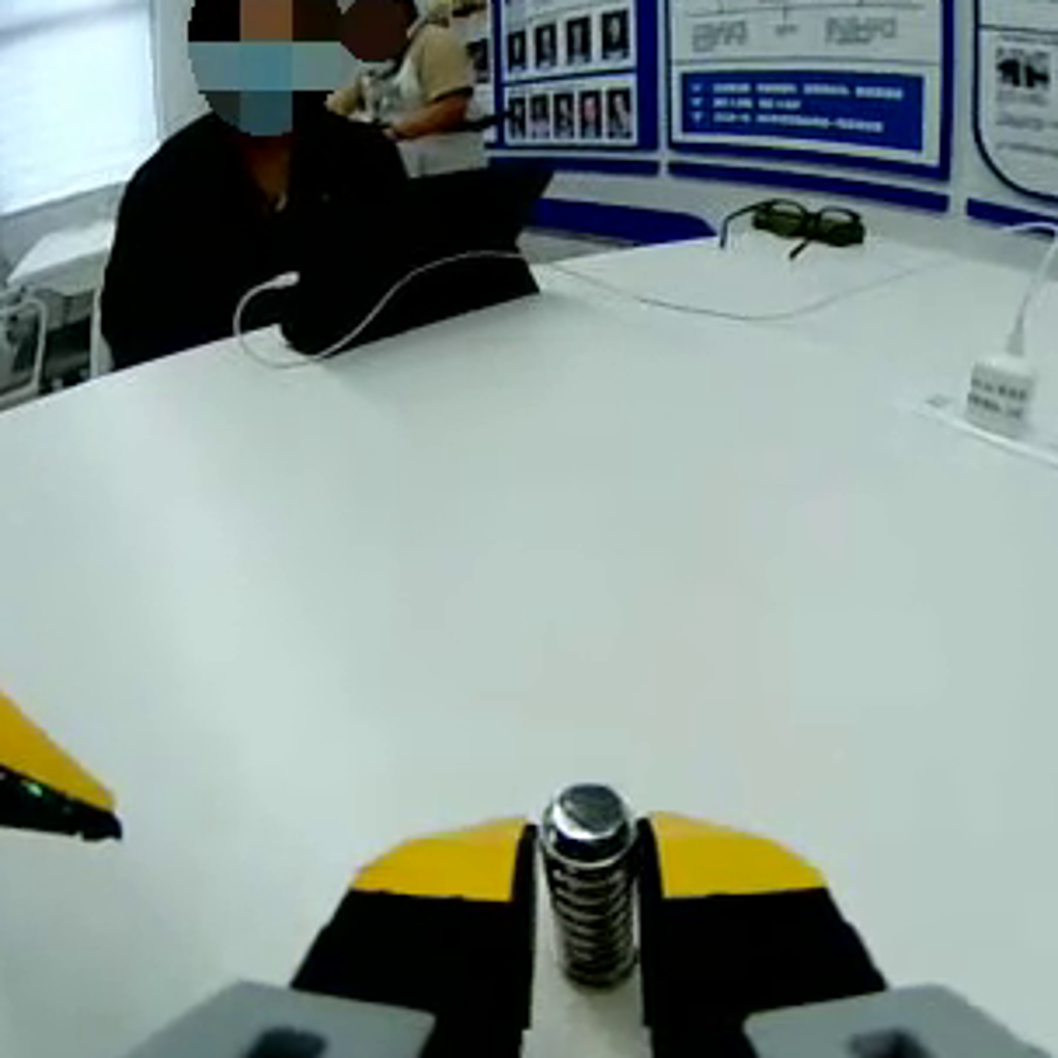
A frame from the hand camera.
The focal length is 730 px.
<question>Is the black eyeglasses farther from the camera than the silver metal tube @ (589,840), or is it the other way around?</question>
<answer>The black eyeglasses.</answer>
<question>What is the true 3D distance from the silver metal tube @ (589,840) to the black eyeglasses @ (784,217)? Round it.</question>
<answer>About 97 cm.</answer>
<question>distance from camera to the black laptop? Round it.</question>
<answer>About 57 cm.</answer>
